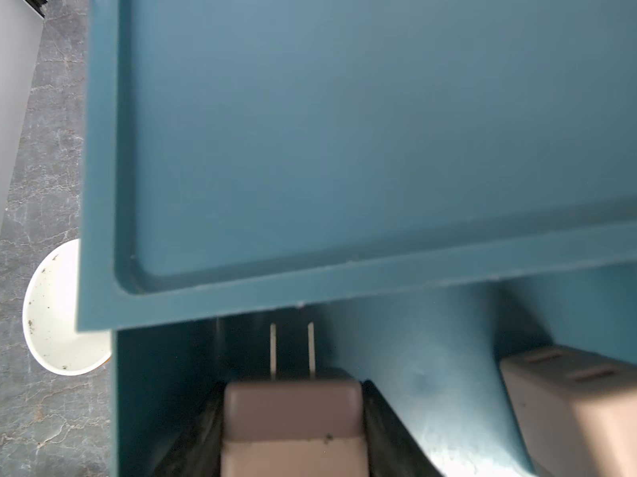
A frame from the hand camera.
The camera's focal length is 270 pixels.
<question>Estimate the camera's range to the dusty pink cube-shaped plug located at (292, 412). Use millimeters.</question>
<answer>73</answer>
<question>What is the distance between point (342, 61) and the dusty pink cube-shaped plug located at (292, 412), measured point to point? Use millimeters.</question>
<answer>89</answer>
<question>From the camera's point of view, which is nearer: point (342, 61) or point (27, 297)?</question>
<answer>point (342, 61)</answer>
